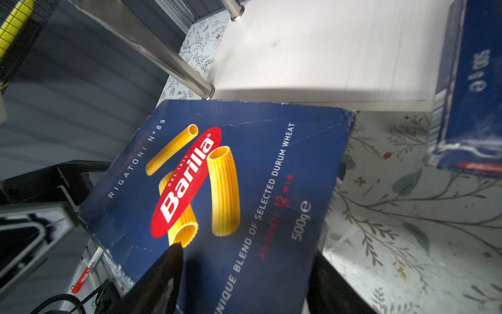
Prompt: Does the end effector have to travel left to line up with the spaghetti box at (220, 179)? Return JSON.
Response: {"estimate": true}

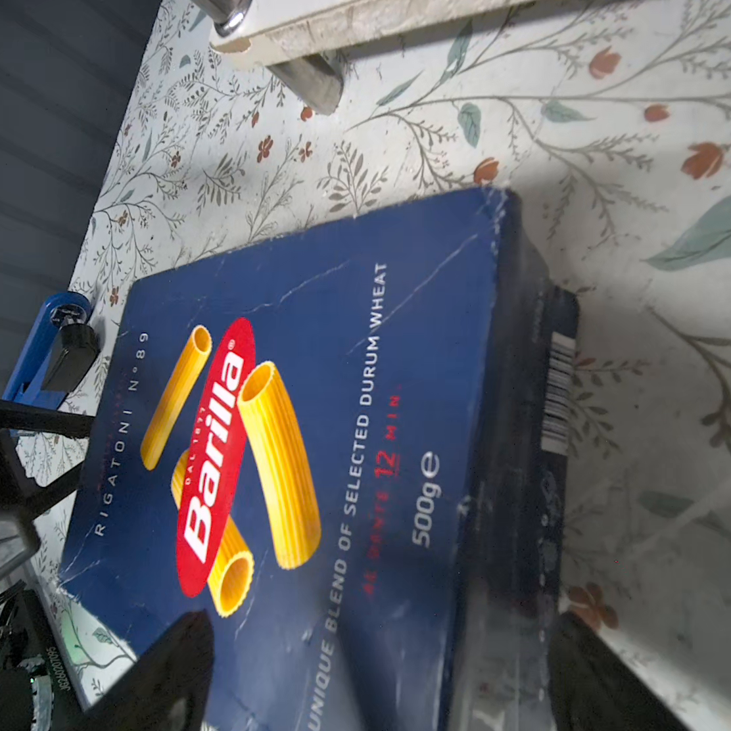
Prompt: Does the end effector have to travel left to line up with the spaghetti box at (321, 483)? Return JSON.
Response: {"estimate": true}

